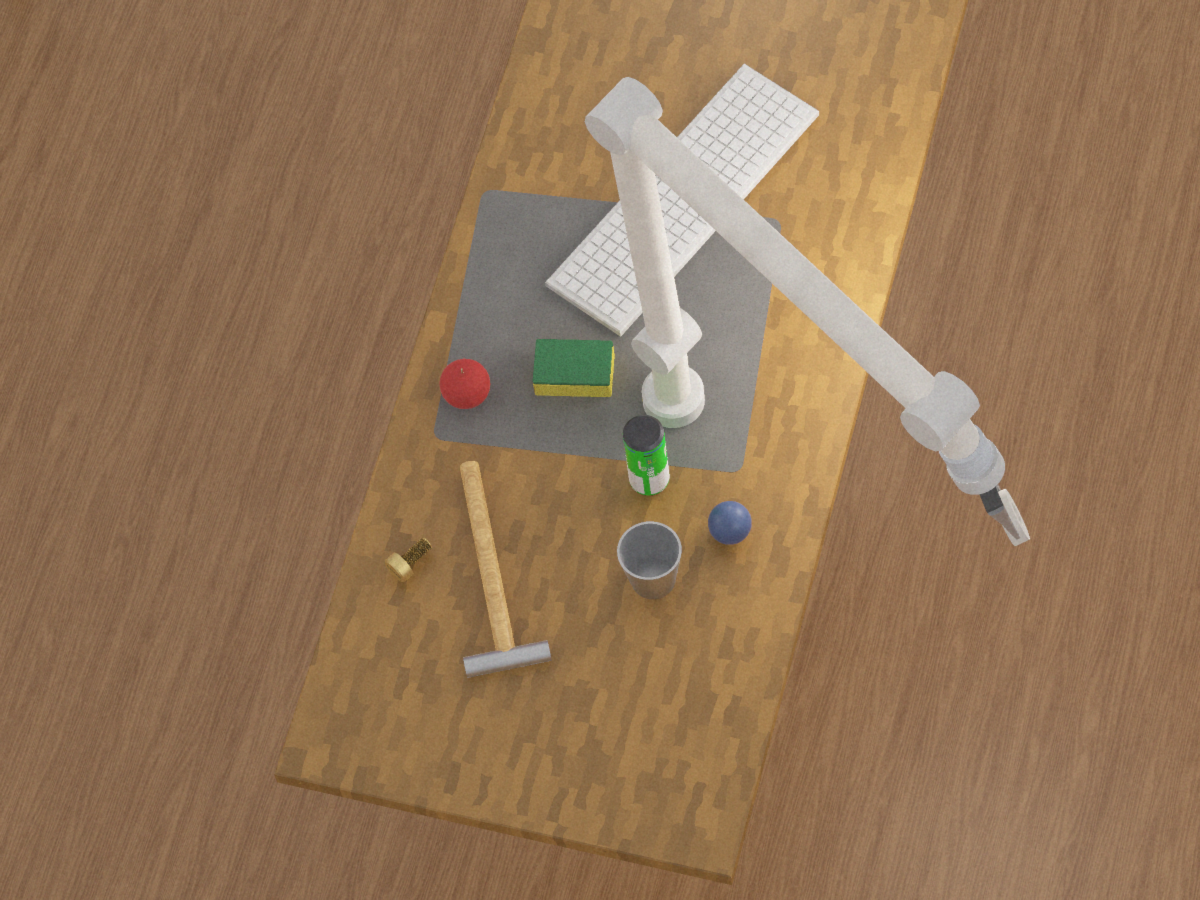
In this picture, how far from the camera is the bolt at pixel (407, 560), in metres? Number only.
4.94
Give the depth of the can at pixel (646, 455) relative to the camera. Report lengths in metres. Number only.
4.88
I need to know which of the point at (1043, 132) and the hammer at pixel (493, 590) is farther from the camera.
point at (1043, 132)
